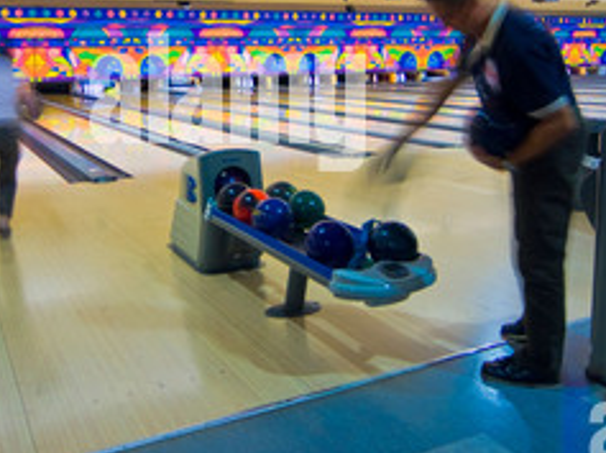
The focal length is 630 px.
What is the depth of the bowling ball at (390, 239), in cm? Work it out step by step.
Edge pixels: (367, 243), (418, 243)
Actual span ~ 17.2 cm
Span in pixels = 418 - 367 = 51 px
Distance from the camera = focal length * actual span / span in pixels = 630 * 17.2 / 51 = 212.5 cm
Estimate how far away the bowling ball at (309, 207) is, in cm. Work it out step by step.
Edge pixels: (305, 189), (305, 229)
Actual span ~ 16.5 cm
Span in pixels = 229 - 189 = 40 px
Distance from the camera = focal length * actual span / span in pixels = 630 * 16.5 / 40 = 259.9 cm
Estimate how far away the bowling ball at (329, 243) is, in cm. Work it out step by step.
Edge pixels: (304, 243), (354, 243)
Actual span ~ 17.2 cm
Span in pixels = 354 - 304 = 50 px
Distance from the camera = focal length * actual span / span in pixels = 630 * 17.2 / 50 = 216.7 cm
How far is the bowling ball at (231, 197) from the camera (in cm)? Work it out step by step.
Edge pixels: (243, 182), (223, 212)
Actual span ~ 16.1 cm
Span in pixels = sqrt((243 - 223)**2 + (212 - 182)**2) = 36 px
Distance from the camera = focal length * actual span / span in pixels = 630 * 16.1 / 36 = 281.8 cm
